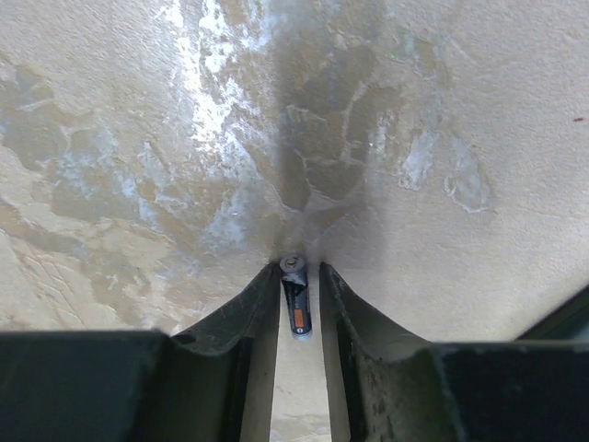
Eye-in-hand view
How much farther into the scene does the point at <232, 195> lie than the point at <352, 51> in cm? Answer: 2.7 centimetres
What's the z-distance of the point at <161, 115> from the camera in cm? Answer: 11.4 centimetres
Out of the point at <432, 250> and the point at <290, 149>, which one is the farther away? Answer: the point at <432, 250>
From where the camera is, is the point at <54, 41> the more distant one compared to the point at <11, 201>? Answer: no
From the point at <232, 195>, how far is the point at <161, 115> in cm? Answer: 3.5 centimetres
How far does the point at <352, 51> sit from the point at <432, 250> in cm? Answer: 8.1 centimetres
